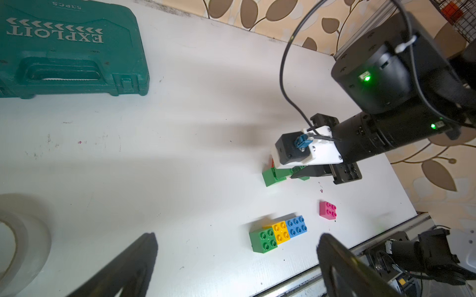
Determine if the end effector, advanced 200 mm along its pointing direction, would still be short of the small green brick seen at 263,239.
no
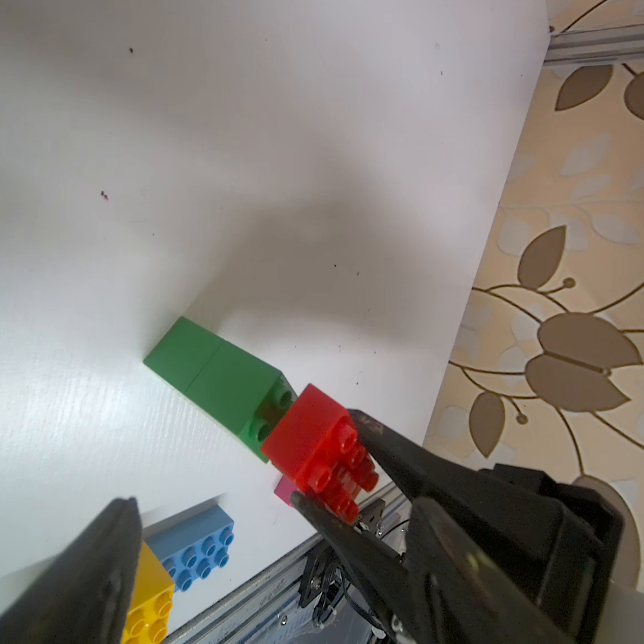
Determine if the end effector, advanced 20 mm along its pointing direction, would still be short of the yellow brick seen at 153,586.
yes
